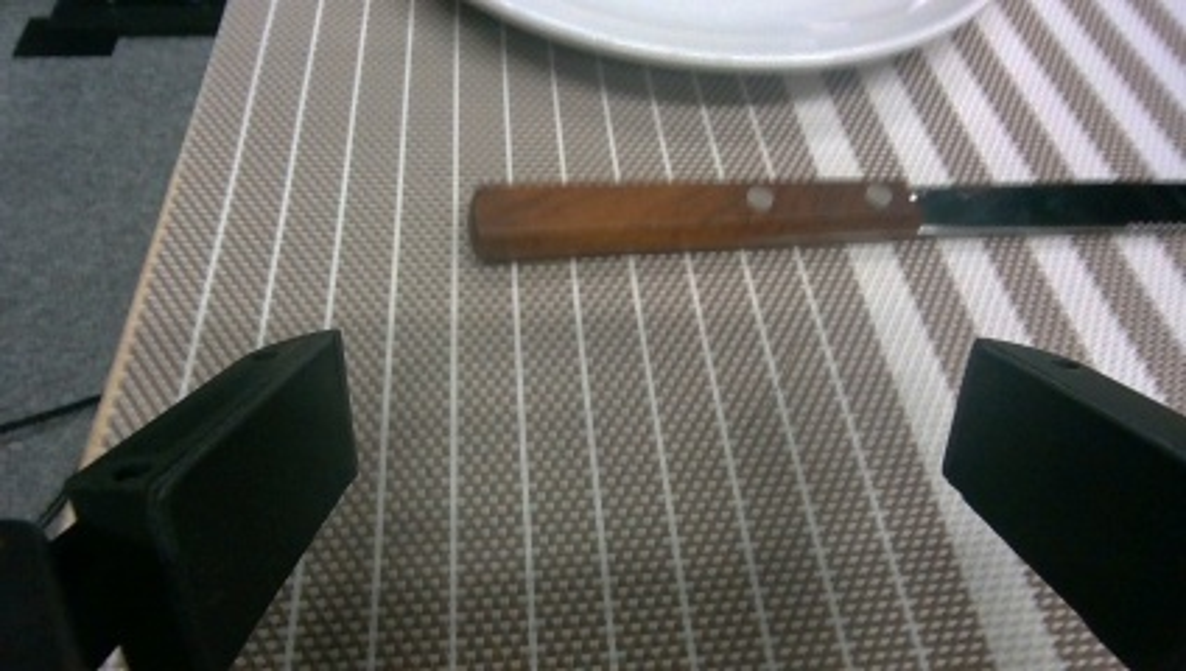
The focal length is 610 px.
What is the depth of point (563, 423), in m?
0.115
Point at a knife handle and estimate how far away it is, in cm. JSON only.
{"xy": [686, 213], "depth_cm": 13.1}
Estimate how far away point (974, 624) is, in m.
0.102
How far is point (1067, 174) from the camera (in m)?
0.155
